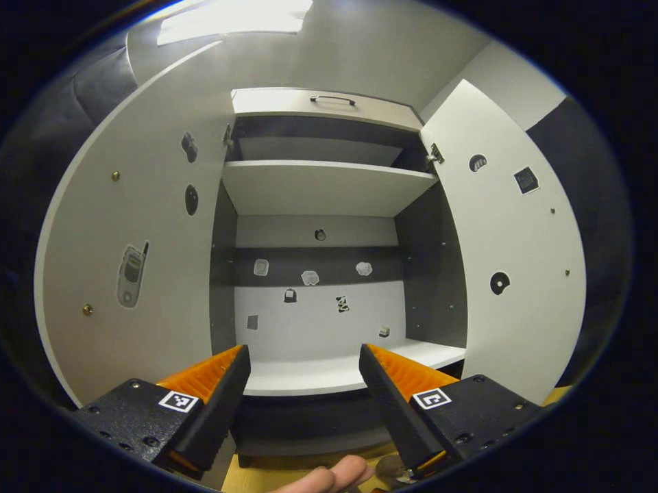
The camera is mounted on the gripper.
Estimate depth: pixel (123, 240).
9.6 cm.
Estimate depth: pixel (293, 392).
24.9 cm.
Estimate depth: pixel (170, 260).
16.5 cm.
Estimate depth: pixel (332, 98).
46.9 cm.
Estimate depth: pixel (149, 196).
12.6 cm.
